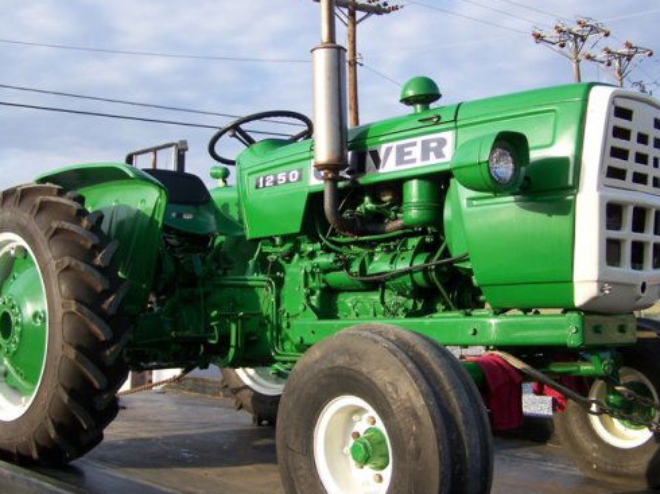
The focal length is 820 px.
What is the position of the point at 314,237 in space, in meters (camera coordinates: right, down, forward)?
(-0.08, -0.05, 4.32)

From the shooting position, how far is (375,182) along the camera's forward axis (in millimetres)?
3880

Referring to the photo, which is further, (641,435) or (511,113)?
(641,435)

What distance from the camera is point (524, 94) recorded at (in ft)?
11.3

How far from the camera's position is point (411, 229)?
3835 millimetres

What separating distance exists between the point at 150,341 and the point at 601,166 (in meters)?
2.75

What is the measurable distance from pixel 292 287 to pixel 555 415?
5.19 feet

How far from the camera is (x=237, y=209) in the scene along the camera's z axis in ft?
17.6

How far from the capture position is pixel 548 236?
3.25m

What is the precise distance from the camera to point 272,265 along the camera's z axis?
14.6 feet

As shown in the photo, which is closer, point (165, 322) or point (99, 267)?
point (99, 267)

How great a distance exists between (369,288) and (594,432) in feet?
4.55

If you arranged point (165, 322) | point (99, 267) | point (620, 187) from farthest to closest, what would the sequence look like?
point (165, 322) → point (99, 267) → point (620, 187)

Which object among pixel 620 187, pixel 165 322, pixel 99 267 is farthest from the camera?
pixel 165 322

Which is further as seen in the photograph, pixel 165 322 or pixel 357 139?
pixel 165 322

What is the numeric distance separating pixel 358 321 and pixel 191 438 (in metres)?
1.97

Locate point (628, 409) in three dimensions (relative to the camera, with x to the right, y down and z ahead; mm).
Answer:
(1422, 777, 3895)

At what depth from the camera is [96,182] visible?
16.0 feet

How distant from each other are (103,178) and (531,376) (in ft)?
9.12

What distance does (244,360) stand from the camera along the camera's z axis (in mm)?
4634

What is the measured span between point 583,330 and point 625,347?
113cm

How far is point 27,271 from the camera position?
4.43 meters

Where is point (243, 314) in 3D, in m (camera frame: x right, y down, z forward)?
(-0.48, 0.38, 4.60)
